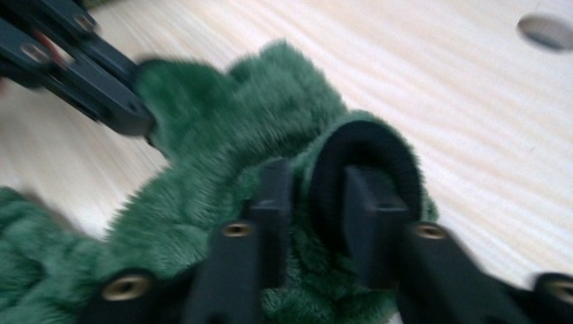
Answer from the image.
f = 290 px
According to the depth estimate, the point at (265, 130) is 10 centimetres from the camera.
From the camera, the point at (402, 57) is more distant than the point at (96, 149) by 4 centimetres.
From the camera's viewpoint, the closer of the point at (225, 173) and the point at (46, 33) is the point at (225, 173).
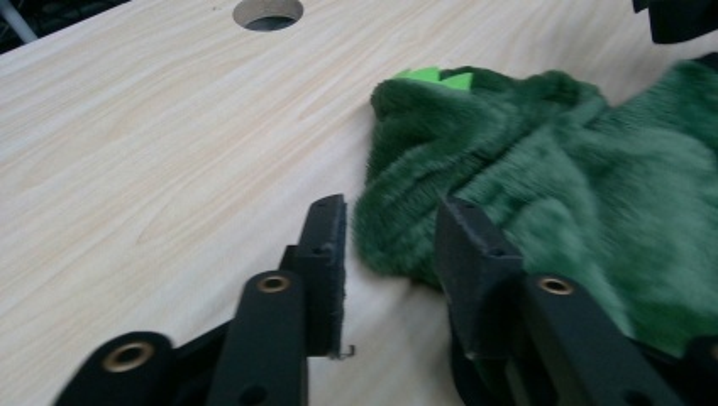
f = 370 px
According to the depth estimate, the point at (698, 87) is 16 centimetres from the camera.
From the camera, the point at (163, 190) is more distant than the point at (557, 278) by 10 centimetres.
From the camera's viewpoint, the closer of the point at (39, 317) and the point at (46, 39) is the point at (39, 317).
